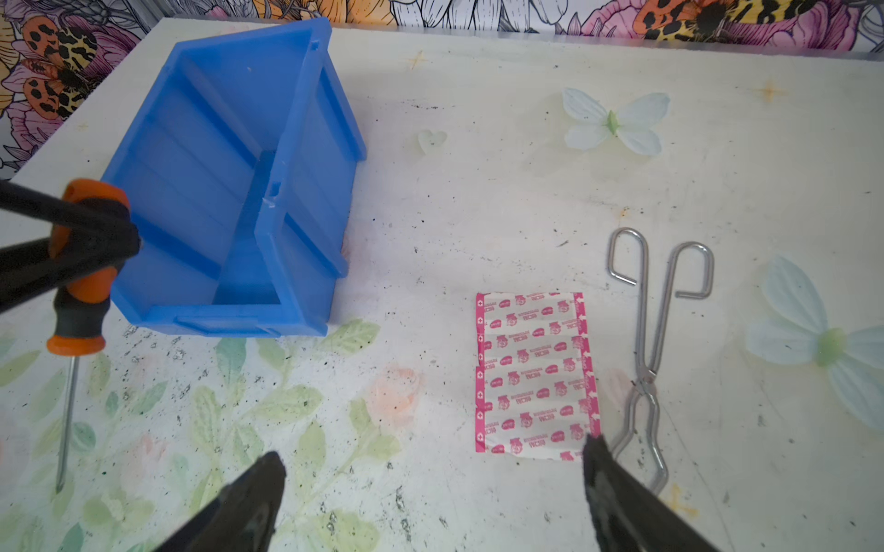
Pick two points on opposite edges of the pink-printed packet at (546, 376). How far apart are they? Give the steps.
True span ≈ 8.7 cm
Edges: (475, 376), (593, 376)
Span in the image = 593 - 475 = 118 px
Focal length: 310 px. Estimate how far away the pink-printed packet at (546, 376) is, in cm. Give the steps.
Depth = focal length * true span / span in the image = 310 * 8.7 / 118 = 22.9 cm
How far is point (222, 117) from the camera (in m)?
0.324
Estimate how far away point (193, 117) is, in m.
0.292
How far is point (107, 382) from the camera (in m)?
0.297
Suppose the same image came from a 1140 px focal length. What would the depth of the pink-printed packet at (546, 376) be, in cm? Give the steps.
Depth = focal length * true span / span in the image = 1140 * 8.7 / 118 = 84.1 cm
